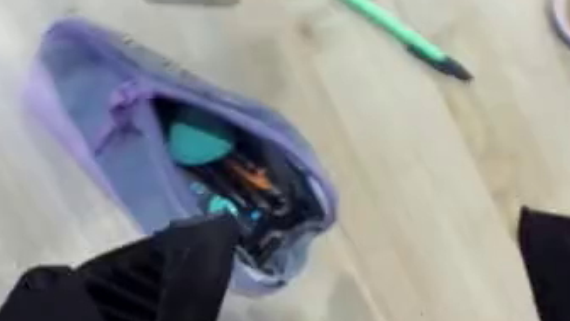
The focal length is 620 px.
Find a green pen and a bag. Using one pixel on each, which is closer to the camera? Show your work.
Green pen: pixel (421, 48), depth ~ 52.1 cm
Bag: pixel (190, 153), depth ~ 40.9 cm
Compare the depths: 40.9 < 52.1
Closer to the camera: bag
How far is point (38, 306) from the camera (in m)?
0.129
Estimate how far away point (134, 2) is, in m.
0.447
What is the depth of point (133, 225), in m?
0.435
